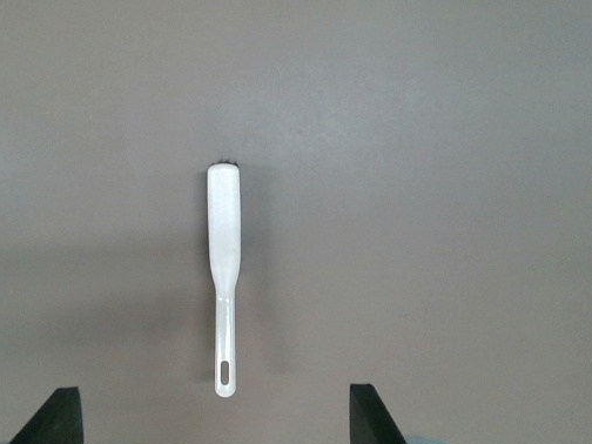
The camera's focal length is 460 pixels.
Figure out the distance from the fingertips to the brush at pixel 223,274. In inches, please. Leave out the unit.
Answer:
15.3
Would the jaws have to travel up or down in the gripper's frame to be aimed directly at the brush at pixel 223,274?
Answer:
down
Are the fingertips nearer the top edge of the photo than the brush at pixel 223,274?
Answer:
no
